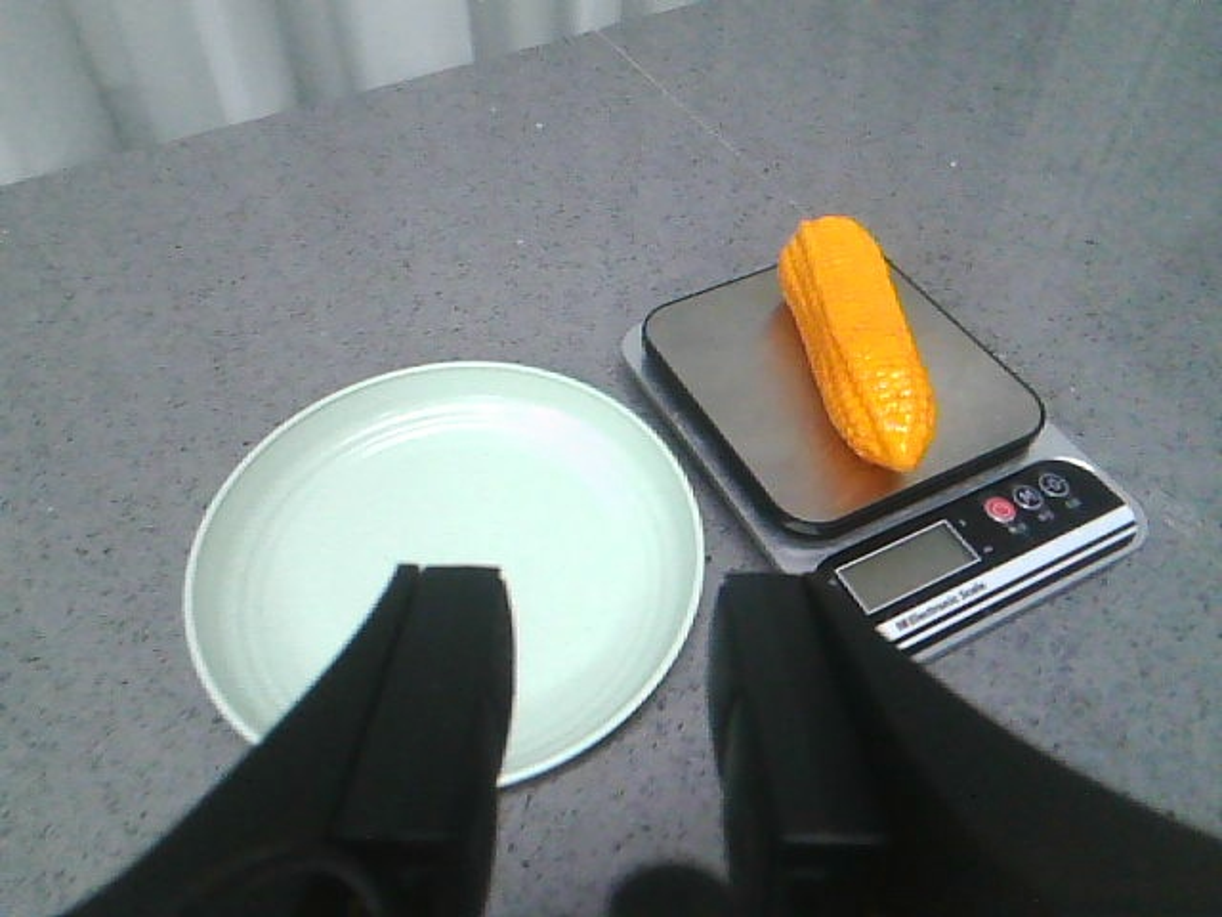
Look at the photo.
Counting pixel columns from the left edge, does the corn come before the middle column? Answer: No.
If the hand sits mid-frame, which side of it, right or left, has less room to spare because of the corn? Answer: Right.
